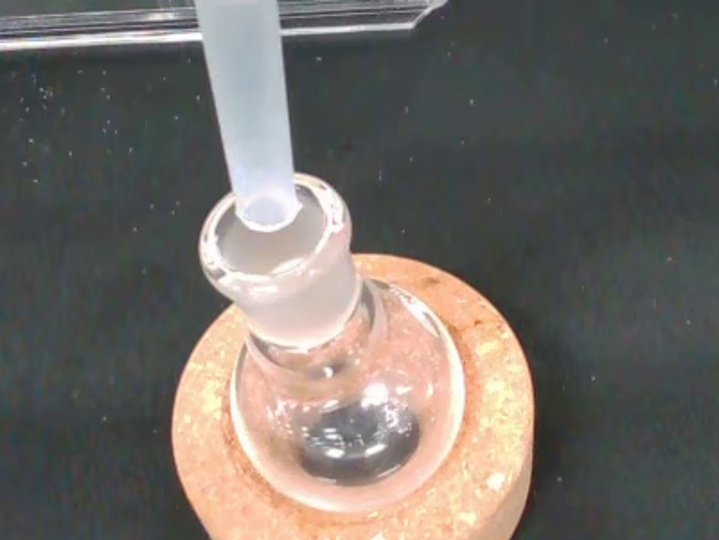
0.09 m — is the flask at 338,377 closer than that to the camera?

no

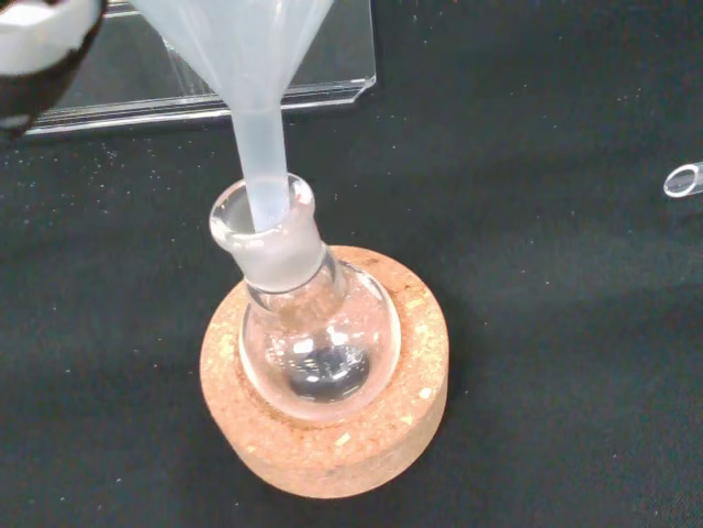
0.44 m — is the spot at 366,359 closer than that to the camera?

yes

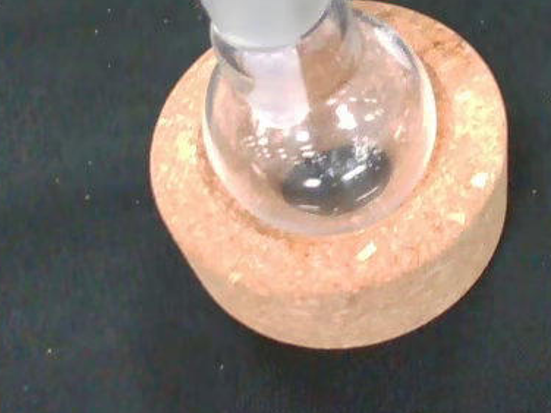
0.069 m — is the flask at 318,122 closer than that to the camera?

no

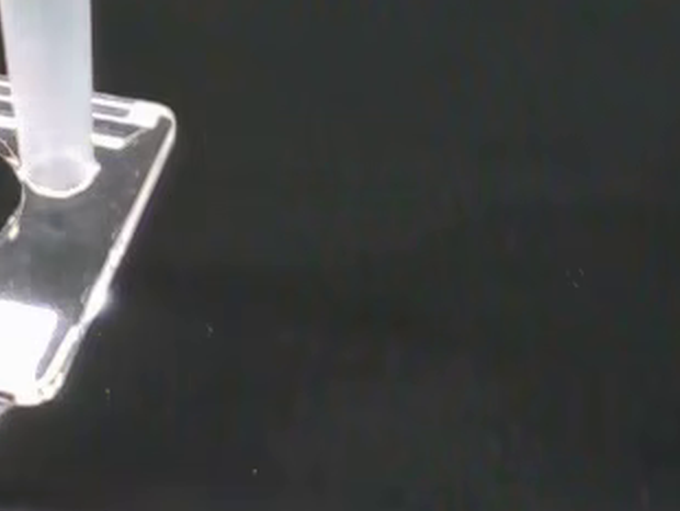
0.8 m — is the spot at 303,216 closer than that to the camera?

yes

